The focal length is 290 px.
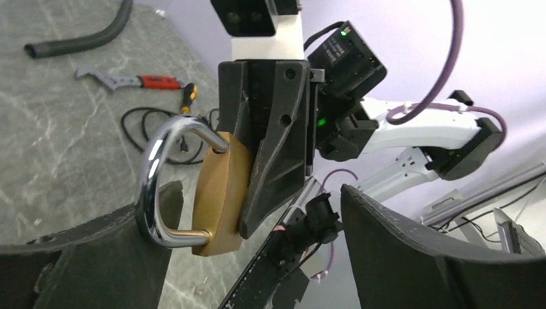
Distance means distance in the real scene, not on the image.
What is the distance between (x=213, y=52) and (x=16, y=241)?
0.721m

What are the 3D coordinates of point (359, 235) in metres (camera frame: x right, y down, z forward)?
(0.035, 0.033, 0.115)

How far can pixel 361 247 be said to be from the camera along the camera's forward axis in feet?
0.370

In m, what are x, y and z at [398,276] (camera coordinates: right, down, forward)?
(0.035, 0.035, 0.080)

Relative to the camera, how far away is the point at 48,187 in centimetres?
38.3

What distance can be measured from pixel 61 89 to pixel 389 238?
57.9cm

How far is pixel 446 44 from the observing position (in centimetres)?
66.9

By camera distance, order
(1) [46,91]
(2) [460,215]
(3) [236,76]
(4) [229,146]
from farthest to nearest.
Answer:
(2) [460,215], (1) [46,91], (3) [236,76], (4) [229,146]

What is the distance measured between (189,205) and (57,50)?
1.192 ft

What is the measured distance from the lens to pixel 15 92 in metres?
0.429

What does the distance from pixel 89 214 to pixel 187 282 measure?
6.80 inches

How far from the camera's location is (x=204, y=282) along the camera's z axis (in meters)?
0.458

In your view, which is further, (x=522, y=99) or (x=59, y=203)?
(x=522, y=99)

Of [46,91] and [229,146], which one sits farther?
[46,91]

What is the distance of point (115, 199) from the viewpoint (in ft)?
1.436

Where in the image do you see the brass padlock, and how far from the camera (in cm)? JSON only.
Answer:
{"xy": [219, 193], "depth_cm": 14.9}

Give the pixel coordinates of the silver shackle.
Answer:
(152, 174)

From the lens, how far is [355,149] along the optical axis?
13.66 inches

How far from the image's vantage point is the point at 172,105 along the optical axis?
0.659 meters
